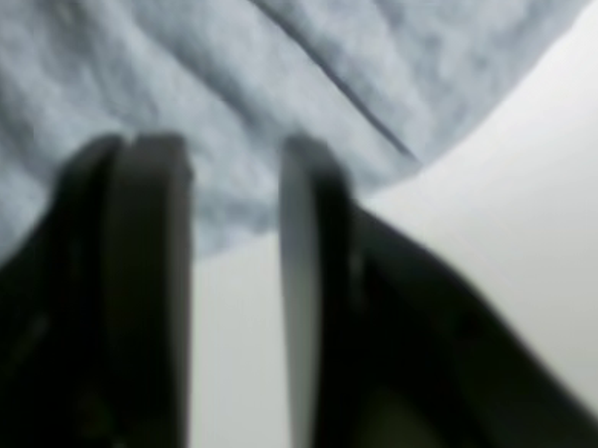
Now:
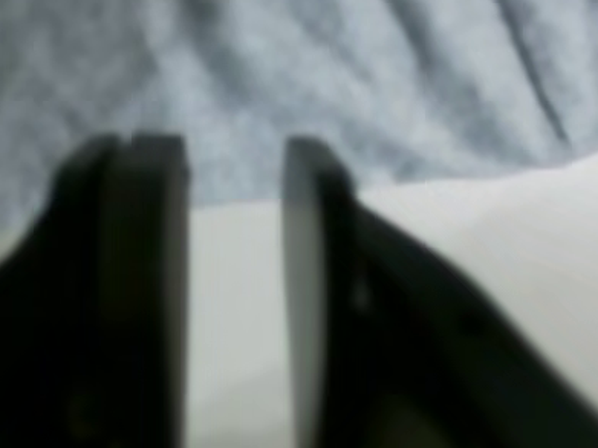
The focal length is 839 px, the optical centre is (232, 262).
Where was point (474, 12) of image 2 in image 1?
[284, 64]
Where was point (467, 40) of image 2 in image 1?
[284, 91]
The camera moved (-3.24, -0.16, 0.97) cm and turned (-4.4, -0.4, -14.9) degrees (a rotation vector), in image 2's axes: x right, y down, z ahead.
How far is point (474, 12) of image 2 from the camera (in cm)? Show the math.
Same point in image 1: (284, 64)
Lens distortion: small
Without the rotation = (284, 64) rotated by (4.4, 0.4, 14.9) degrees = (350, 17)
Shift in x = 350 - 474 = -124 px
Pixels from centre = 350 - 232 = 118 px
Depth = (focal length * move right - pixels from centre * move ahead) / shift = (839 * (-3.24) - 118 * 0.97) / (-124) = (-2718.36 - 114.46) / (-124) = -2832.82 / (-124) = 22.8 cm
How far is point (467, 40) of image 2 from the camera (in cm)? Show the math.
Same point in image 1: (284, 91)
Lens distortion: small
Without the rotation = (284, 91) rotated by (4.4, 0.4, 14.9) degrees = (342, 44)
Shift in x = 342 - 467 = -125 px
Pixels from centre = 342 - 232 = 110 px
Depth = (focal length * move right - pixels from centre * move ahead) / shift = (839 * (-3.24) - 110 * 0.97) / (-125) = (-2718.36 - 106.7) / (-125) = -2825.06 / (-125) = 22.6 cm
